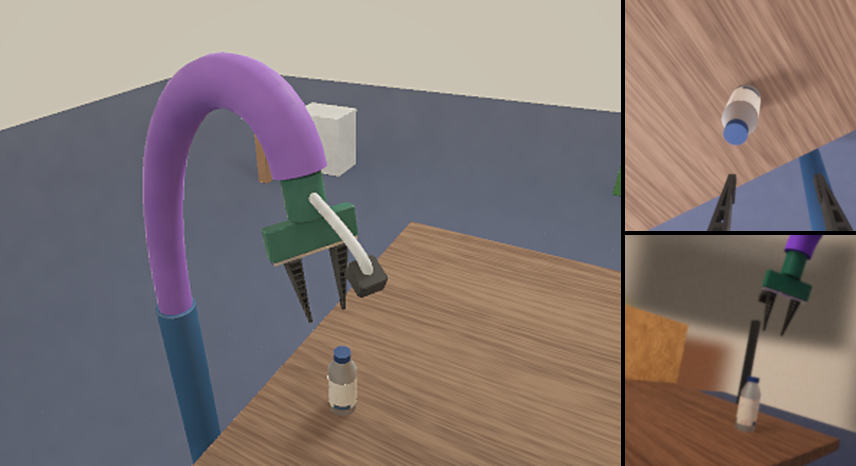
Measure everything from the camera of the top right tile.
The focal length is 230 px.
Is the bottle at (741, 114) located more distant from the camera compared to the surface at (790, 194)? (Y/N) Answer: N
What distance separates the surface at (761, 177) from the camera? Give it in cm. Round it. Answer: The camera is 131 cm from the surface at (761, 177).
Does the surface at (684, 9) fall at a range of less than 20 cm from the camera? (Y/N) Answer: N
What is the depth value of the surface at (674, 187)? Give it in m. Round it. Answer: It's 0.50 m away.
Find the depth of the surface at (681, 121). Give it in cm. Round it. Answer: Roughly 43 cm.
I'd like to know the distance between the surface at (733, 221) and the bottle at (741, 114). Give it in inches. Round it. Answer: roughly 54 in
